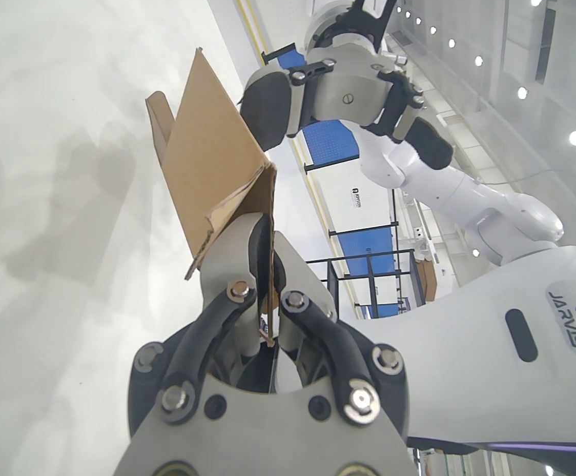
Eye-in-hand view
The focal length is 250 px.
Operator: What's the depth of the surface at [100, 165] in this frame?
Robot: 8.4in
Operator: Using depth, how far is the surface at [381, 242] from the surface at [521, 115]?
Robot: 123.4in
Operator: I want to know how far the surface at [274, 110] is from the camera.
Robot: 6.9in
